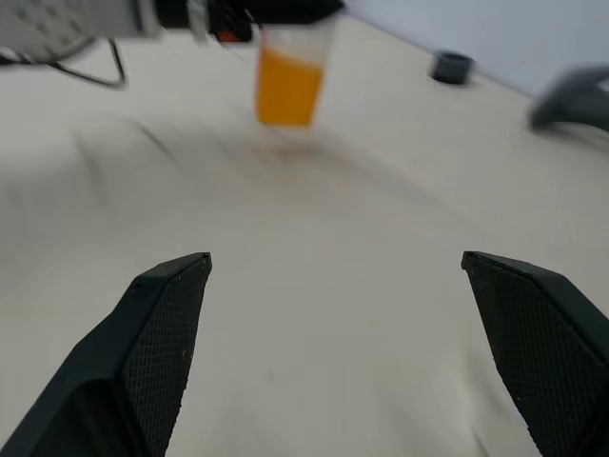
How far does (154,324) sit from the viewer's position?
6.7 cm

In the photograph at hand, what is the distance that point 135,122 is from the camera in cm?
37.0

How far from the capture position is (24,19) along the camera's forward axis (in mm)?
235

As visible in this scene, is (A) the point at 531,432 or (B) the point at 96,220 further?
(B) the point at 96,220

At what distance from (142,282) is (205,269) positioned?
0.025 metres

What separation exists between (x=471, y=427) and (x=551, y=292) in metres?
0.147

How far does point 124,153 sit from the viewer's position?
32.9 cm

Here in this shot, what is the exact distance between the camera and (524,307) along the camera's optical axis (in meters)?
0.076

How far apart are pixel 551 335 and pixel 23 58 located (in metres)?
0.342

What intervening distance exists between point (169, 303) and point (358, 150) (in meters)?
0.329

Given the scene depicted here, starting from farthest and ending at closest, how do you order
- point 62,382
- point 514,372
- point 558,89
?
1. point 558,89
2. point 514,372
3. point 62,382

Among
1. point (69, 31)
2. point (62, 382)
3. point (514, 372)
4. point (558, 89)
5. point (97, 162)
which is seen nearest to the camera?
point (62, 382)

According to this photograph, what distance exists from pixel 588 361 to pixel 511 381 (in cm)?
2.4

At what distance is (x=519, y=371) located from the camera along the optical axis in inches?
3.05

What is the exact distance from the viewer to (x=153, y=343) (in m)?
0.067

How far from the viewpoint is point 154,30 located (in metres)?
0.272

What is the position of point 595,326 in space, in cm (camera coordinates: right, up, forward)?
(5.1, -1.7, 6.4)

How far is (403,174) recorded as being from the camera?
35.8 centimetres

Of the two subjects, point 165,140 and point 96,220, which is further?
point 165,140

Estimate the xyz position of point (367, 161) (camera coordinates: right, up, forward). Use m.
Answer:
(0.068, 0.066, 0.367)

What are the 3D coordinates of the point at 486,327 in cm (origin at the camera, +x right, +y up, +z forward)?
(4.7, -2.5, 9.3)

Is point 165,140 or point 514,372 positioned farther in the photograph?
point 165,140
